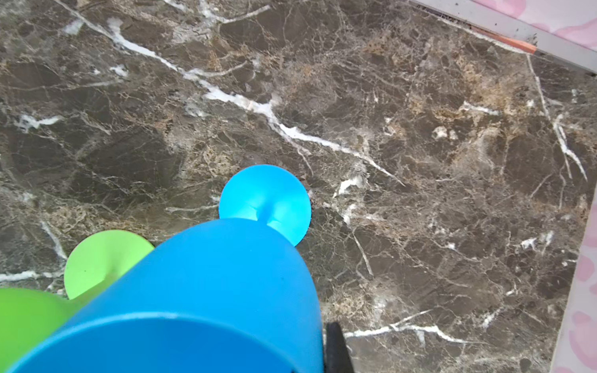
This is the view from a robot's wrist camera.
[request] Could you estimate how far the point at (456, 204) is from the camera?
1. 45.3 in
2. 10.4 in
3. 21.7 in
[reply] 2
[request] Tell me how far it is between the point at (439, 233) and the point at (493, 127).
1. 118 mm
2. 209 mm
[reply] 1
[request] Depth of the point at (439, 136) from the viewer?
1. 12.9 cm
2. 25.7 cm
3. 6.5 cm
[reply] 2
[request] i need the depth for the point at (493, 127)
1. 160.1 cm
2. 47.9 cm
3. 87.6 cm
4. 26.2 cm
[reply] 4
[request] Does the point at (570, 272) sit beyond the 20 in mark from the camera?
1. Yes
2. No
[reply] 2
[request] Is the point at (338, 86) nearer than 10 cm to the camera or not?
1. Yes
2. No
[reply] 2
